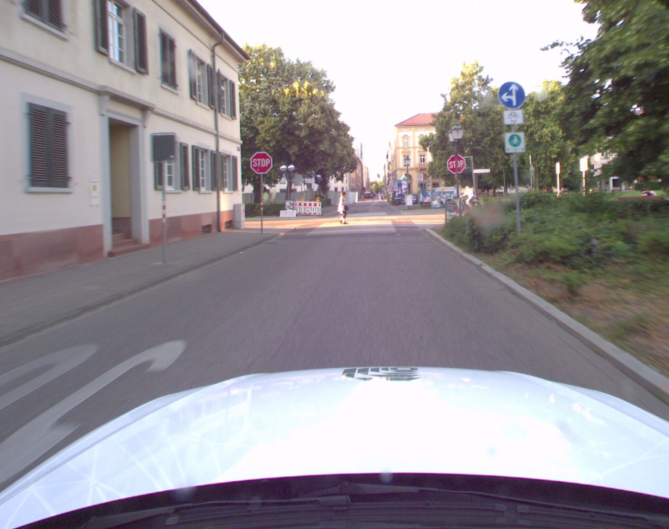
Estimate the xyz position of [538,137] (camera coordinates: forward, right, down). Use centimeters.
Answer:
(3465, 1641, -999)

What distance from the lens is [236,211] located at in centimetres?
2195

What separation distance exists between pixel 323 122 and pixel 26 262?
91.1ft

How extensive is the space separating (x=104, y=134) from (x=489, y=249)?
975cm

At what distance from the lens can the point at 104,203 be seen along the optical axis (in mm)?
11880

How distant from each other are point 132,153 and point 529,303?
1164 cm

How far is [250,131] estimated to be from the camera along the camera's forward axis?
1431 inches

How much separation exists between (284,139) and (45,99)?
2793 cm

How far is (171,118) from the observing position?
1507cm

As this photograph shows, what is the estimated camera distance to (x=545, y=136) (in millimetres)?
34208

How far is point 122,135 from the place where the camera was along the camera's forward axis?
43.9 ft

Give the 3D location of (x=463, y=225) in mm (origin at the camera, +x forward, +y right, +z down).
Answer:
(12538, 3608, -1099)

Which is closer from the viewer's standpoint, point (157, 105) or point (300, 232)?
point (157, 105)

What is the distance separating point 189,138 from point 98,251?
648cm

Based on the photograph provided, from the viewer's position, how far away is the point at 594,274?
7005mm

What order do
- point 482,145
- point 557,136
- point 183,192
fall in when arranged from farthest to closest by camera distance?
point 482,145 → point 557,136 → point 183,192

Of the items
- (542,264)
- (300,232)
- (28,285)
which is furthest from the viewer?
(300,232)

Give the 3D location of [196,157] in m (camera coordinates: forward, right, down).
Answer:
(17.25, -5.01, -3.96)

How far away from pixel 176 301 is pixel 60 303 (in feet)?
5.25

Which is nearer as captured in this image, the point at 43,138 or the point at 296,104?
the point at 43,138

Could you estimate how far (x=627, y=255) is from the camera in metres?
7.64

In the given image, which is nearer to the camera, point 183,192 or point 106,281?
point 106,281

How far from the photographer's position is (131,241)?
44.2 ft
